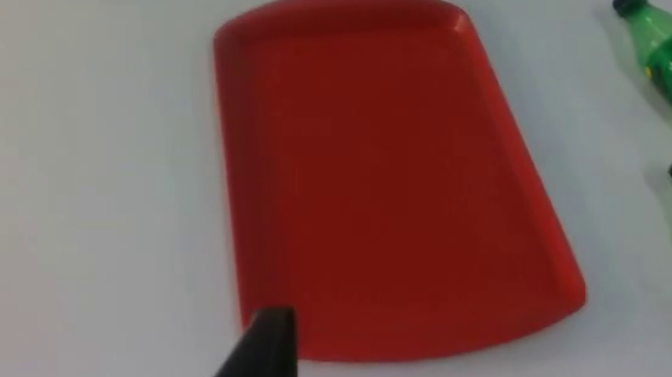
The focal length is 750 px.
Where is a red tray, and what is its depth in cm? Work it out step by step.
Location: (391, 210)
Edge pixels: (229, 190), (529, 158)
Size in pixels = √((529 - 229)² + (190 - 158)²) = 302 px
Real size ≈ 25.3 cm
Depth = focal length · real size / size in pixels = 750 · 25.3 / 302 = 62.8 cm
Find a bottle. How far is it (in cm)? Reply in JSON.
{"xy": [668, 42], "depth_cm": 67.5}
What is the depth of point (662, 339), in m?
0.552
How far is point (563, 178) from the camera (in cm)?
63.9
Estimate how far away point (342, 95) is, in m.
0.681
